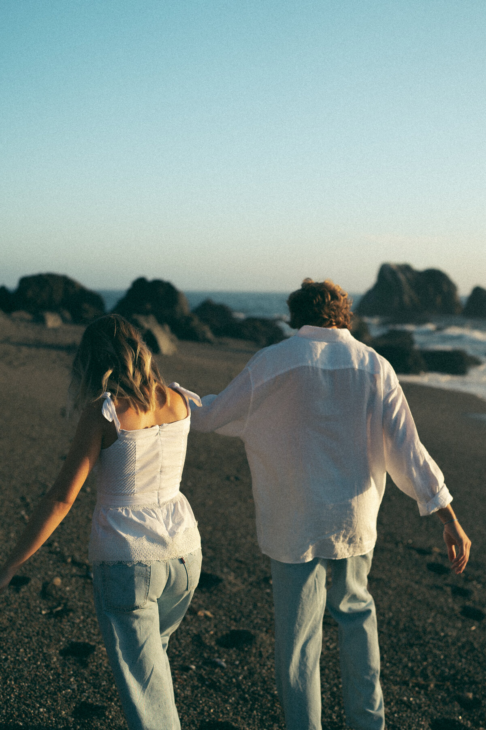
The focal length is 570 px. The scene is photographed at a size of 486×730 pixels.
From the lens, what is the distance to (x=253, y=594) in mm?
3480

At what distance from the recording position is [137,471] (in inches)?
68.4

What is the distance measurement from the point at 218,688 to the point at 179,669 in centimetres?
22

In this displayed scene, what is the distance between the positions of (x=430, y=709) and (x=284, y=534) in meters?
1.23

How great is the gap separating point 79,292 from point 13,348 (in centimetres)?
1094

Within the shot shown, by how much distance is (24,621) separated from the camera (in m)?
2.97

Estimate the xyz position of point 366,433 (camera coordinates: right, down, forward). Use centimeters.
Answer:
(47, 26, 218)

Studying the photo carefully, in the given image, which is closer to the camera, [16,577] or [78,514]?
[16,577]

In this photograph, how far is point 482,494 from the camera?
565 cm

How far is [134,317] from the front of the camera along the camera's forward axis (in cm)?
1423

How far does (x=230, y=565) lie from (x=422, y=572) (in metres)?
1.32

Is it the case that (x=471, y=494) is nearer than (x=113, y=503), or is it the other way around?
(x=113, y=503)

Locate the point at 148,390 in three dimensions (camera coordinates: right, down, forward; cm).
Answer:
(-29, 8, 178)

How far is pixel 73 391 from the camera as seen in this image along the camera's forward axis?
1764 mm

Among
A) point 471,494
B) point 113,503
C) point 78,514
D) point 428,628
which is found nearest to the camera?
point 113,503

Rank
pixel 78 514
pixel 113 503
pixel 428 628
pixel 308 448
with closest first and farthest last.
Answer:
pixel 113 503
pixel 308 448
pixel 428 628
pixel 78 514

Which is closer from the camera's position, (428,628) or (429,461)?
(429,461)

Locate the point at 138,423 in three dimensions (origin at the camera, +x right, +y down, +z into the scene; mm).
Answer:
(-317, 177, 1739)

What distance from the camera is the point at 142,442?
173cm

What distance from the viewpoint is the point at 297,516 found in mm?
2150

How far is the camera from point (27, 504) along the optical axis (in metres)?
4.46

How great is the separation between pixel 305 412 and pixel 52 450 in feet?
14.5

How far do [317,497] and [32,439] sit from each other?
4.79 metres
